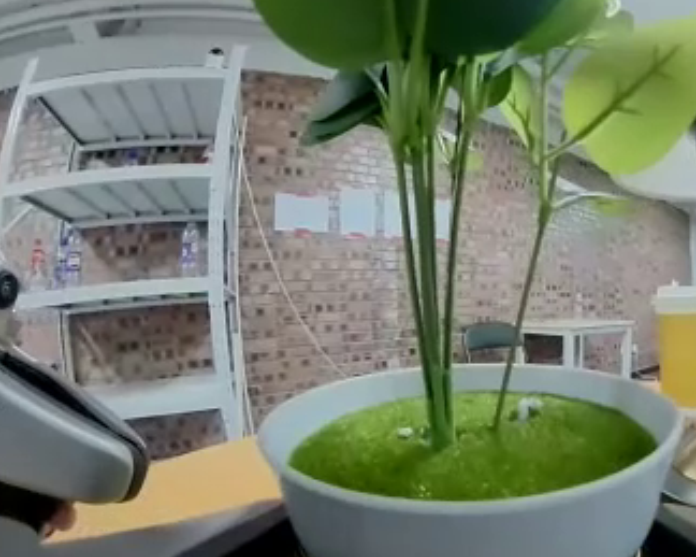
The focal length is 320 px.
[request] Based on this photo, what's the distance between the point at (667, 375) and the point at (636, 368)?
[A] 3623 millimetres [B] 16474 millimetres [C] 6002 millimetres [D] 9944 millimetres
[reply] A
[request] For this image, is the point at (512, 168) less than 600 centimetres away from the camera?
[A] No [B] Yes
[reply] B
